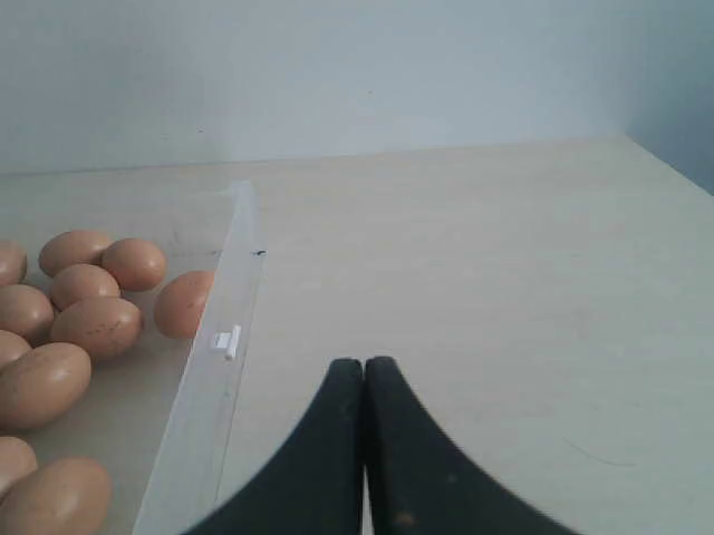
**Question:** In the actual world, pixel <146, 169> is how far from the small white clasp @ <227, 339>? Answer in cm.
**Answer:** Approximately 39.6cm.

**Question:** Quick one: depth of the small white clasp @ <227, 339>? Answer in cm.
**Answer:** It's roughly 35.8cm from the lens.

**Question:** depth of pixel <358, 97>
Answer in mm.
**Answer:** The camera is 663mm from pixel <358, 97>.

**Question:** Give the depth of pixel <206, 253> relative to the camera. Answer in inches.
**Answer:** Approximately 19.9in.

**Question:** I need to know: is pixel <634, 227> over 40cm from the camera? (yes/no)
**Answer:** Yes.

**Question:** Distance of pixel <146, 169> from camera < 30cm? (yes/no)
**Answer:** No.

